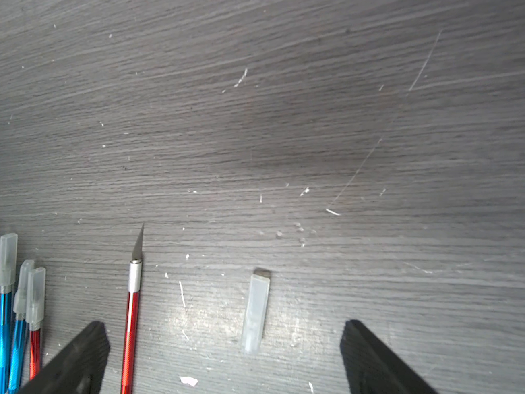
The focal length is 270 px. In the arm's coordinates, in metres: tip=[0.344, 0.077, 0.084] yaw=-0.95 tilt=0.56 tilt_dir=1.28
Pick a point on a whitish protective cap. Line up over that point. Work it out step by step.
Whitish protective cap: pixel (35, 292)
Going straight down, the gripper lands at: (275, 266)
Gap right in the image ≈ -0.206 m
Gap up in the image ≈ -0.046 m
Image right, in the arm's axes = (cos(yaw), sin(yaw)) = (cos(-0.95), sin(-0.95)) = (0.582, -0.813)
Image up, in the arm's axes = (-sin(yaw), cos(yaw)) = (0.813, 0.582)
Move = gap right × image right + gap up × image up = -0.206 × (0.582, -0.813) + (-0.046) × (0.813, 0.582) = (-0.157, 0.141) m
New position = tip + move = (0.344, 0.077) + (-0.157, 0.141) = (0.187, 0.218) m
Length of the move = √((-0.157)² + 0.141²) = 0.211 m
Lined up to begin with (within 0.02 m)? 0.211 ≥ 0.02, so no
